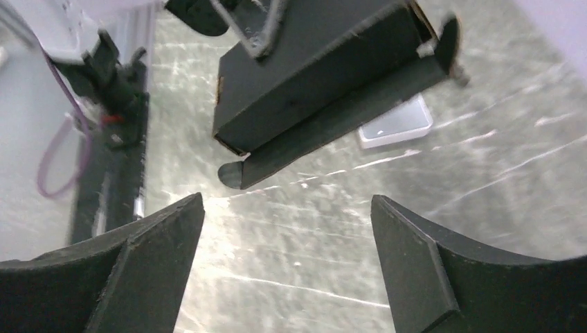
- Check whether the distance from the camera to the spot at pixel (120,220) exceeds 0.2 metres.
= yes
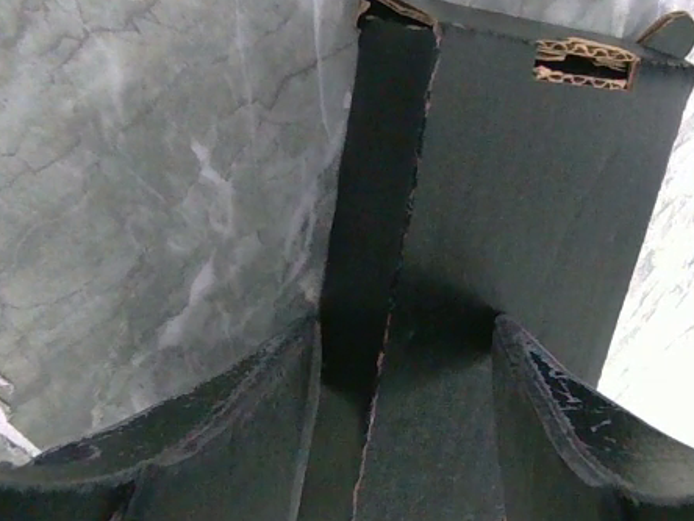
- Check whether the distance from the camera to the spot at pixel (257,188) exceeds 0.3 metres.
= no
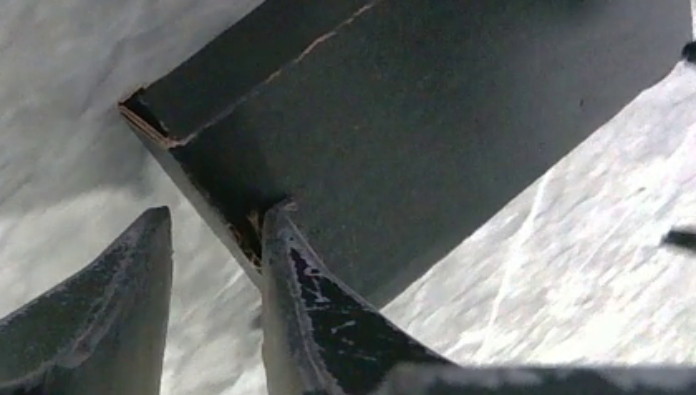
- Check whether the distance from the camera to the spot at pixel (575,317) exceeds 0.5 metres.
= no
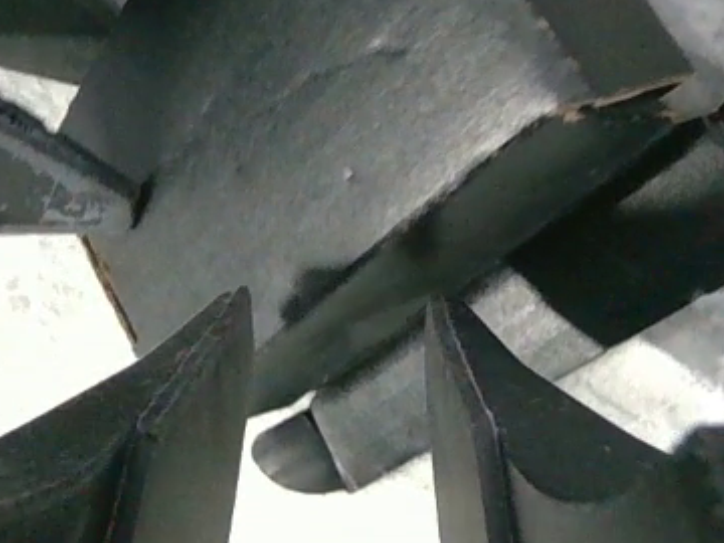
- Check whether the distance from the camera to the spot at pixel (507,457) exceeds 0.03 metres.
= yes
